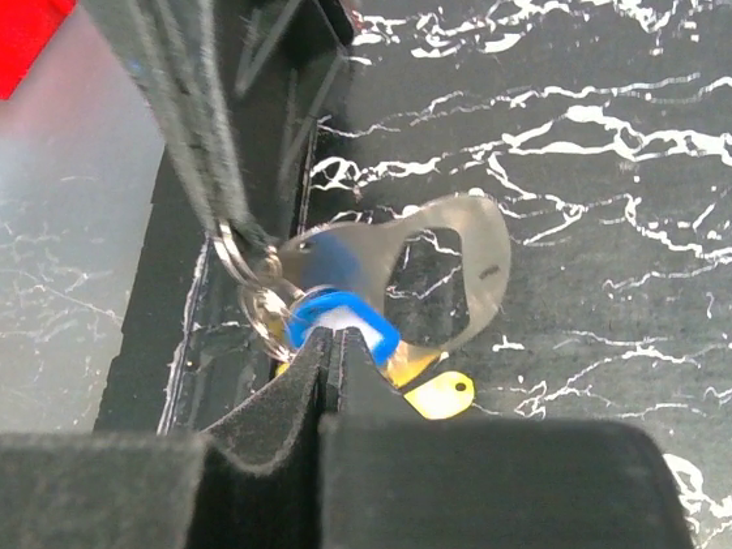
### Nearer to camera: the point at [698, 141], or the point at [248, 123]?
point at [248, 123]

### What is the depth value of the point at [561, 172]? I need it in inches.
13.5

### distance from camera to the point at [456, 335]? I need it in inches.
12.5

